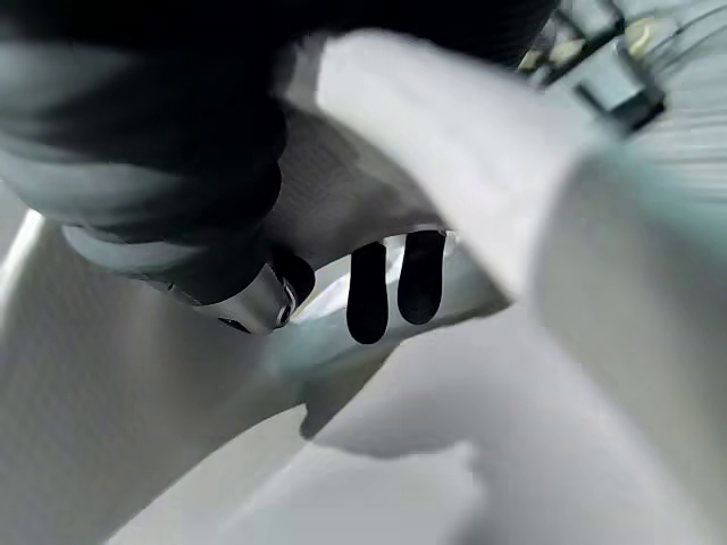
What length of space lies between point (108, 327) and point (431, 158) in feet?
0.330

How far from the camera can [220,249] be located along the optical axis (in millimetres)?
67

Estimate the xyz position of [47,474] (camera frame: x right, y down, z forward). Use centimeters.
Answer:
(-8.4, 5.2, 10.1)

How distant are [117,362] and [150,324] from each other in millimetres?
14

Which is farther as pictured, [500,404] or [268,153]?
[500,404]

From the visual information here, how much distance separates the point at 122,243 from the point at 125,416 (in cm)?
7.2

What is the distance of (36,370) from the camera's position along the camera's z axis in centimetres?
9.1

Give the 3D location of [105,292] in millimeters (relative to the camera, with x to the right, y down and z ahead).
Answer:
(-68, 1, 102)

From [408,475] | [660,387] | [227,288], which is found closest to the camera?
[660,387]

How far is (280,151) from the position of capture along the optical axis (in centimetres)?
6.4

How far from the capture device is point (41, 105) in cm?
4.2

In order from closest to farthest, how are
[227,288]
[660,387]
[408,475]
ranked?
[660,387], [227,288], [408,475]

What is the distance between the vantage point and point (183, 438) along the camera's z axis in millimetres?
124

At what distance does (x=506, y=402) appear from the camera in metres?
0.121

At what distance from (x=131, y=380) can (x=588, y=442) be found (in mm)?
135

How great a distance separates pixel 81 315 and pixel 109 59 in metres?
0.079

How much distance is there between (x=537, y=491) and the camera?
9.5cm

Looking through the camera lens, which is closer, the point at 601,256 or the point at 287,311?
the point at 601,256

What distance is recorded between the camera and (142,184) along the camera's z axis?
53mm

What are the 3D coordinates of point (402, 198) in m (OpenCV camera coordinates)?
(0.015, -0.025, 0.099)

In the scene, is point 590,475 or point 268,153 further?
point 590,475

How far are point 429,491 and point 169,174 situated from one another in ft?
0.343

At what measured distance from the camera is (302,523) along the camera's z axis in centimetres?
10.7
